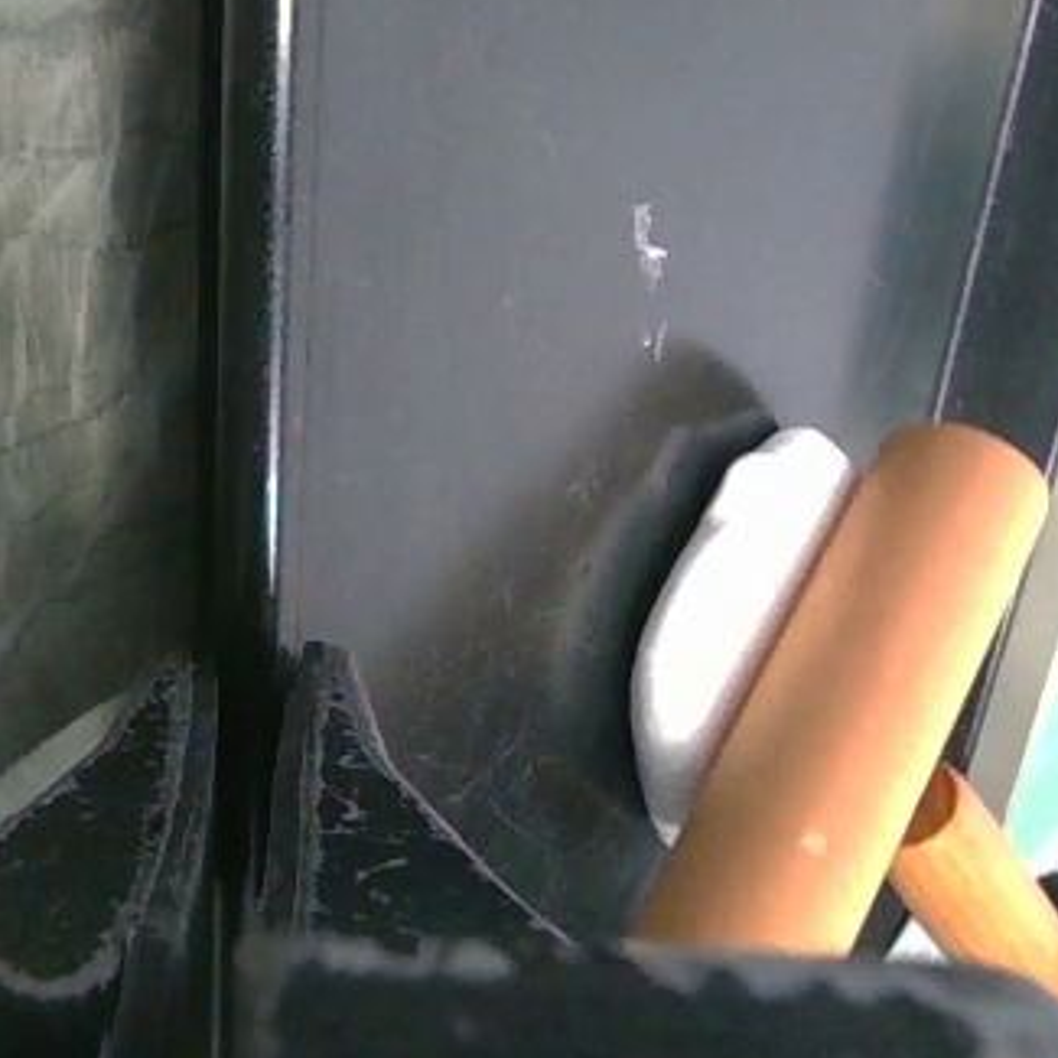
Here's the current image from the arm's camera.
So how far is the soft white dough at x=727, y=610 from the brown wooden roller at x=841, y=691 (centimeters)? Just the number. 2.2
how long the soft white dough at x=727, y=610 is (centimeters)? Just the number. 6.8
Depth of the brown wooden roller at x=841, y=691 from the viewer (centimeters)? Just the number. 22.5
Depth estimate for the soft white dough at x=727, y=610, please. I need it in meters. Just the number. 0.235
